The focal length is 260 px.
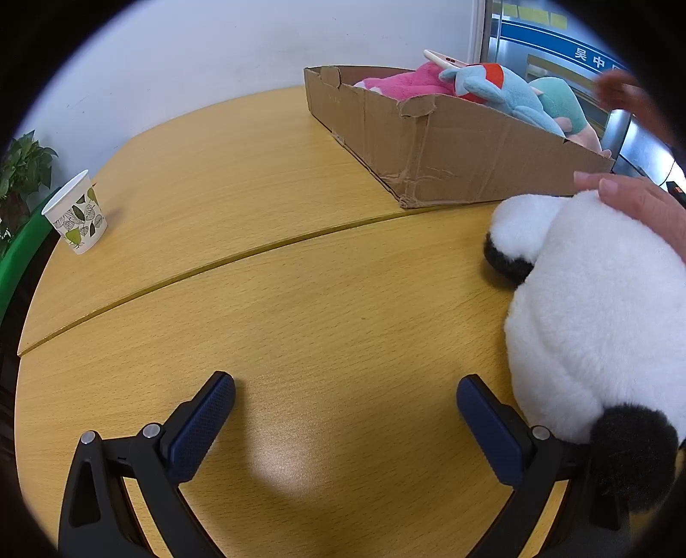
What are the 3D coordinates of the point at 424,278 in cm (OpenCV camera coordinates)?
(4.9, -0.9, 15.3)

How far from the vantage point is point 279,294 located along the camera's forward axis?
0.146 meters

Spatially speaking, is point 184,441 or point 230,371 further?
point 230,371

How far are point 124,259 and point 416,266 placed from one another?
0.742 feet

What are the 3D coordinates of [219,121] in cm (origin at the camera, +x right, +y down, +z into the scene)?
(-22.5, -31.1, 36.0)

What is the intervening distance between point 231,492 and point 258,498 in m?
0.013

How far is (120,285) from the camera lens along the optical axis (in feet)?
0.467

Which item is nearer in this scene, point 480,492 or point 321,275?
point 480,492

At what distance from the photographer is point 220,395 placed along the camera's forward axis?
9.3cm

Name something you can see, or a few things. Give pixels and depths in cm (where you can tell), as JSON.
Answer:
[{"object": "paper cup", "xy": [77, 214]}, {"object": "green plant", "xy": [21, 171]}, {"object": "cardboard box", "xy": [450, 146]}, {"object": "teal-and-pink plush", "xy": [561, 107]}, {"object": "white-and-black plush panda", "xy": [600, 309]}, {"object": "wooden table", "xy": [266, 300], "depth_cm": 14.4}]

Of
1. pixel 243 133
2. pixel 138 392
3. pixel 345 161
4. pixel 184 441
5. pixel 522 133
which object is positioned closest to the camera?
pixel 184 441

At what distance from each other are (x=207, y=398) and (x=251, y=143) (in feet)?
0.983

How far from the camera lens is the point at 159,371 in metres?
0.114

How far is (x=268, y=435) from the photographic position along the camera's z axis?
0.101 meters

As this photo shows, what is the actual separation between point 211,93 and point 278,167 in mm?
708

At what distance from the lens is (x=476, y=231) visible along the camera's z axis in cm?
18.1

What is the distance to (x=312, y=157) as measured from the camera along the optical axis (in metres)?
0.240

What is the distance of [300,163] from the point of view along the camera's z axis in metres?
0.231
